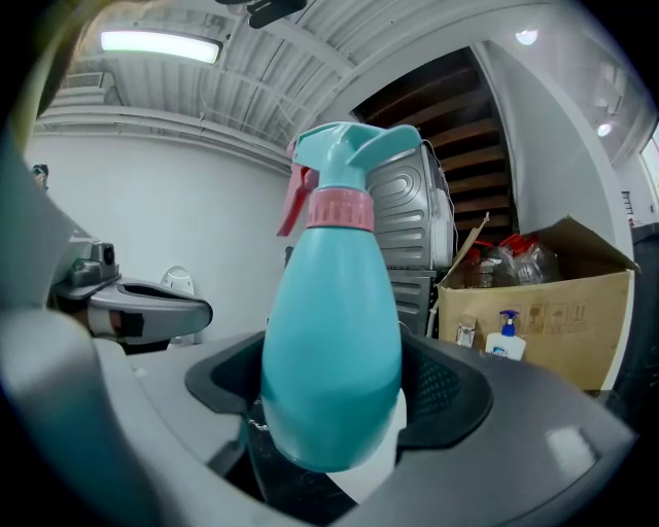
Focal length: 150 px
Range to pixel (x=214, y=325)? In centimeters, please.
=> 151.5 centimeters
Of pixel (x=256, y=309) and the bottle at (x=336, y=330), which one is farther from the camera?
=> Pixel (x=256, y=309)
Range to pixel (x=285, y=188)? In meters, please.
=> 2.158 meters
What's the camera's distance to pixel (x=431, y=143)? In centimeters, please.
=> 114.4 centimeters
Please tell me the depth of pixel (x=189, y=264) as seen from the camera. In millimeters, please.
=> 1391 millimeters
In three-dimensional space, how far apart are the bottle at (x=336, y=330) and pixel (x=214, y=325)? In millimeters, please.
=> 2162 millimeters
